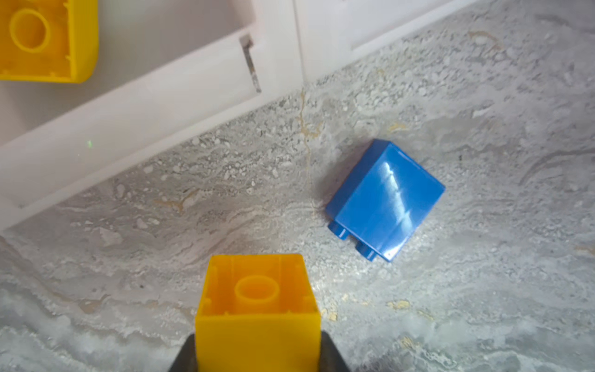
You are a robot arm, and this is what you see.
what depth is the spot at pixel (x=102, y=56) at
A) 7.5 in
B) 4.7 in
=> B) 4.7 in
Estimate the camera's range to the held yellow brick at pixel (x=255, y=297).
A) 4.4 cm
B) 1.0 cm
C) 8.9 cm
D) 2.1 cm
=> C) 8.9 cm
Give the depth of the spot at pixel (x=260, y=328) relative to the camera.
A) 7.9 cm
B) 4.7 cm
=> A) 7.9 cm
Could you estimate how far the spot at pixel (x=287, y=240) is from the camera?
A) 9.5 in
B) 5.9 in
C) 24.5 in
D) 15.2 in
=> B) 5.9 in
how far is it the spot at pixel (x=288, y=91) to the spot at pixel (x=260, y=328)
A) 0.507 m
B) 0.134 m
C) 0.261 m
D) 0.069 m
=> D) 0.069 m
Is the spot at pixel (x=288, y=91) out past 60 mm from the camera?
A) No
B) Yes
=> B) Yes
